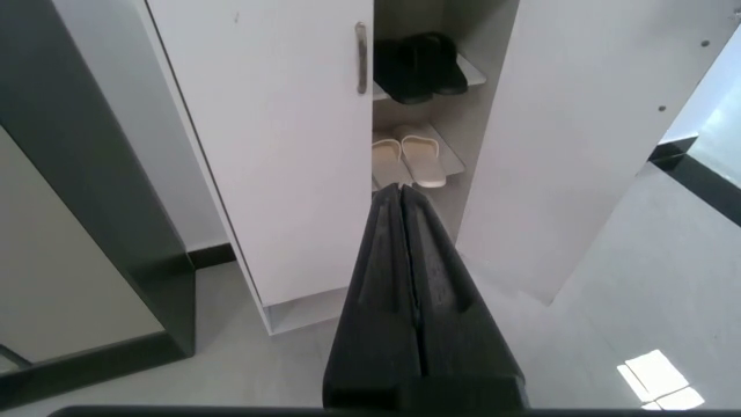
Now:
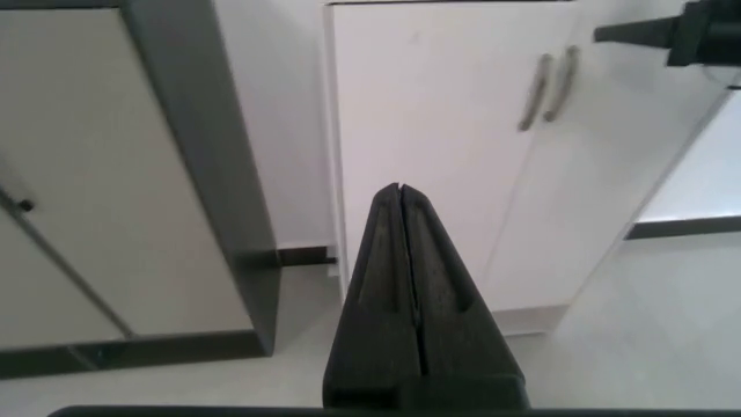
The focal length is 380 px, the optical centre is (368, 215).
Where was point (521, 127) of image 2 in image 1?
[360, 91]
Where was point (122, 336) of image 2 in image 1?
[15, 366]
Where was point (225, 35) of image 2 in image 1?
[76, 39]
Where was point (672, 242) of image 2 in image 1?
hidden
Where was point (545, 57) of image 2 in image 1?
[360, 25]
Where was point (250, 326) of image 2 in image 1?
[161, 328]
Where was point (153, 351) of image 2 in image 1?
[61, 376]
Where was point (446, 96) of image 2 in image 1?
[279, 70]
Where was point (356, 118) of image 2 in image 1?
[199, 100]
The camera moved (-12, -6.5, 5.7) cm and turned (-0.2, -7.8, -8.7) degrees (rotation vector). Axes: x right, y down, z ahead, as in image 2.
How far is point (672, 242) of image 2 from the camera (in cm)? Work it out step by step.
In image 1: hidden, so can't triangulate
Estimated depth ≈ 127.2 cm
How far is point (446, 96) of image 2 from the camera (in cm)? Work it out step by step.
In image 1: (279, 70)
Lens distortion: small
Corrected for the turn = (279, 70) rotated by (0.2, 7.8, 8.7) degrees = (354, 63)
Shift in x = 354 − 446 = -92 px
Pixels from centre = 354 − 368 = -14 px
Depth = (focal length × move right − pixels from centre × move ahead) / shift = (380 × (-12) − (-14) × 5.7) / (-92) = (-4560 − (-79.8)) / (-92) = -4480.2 / (-92) = 48.7 cm
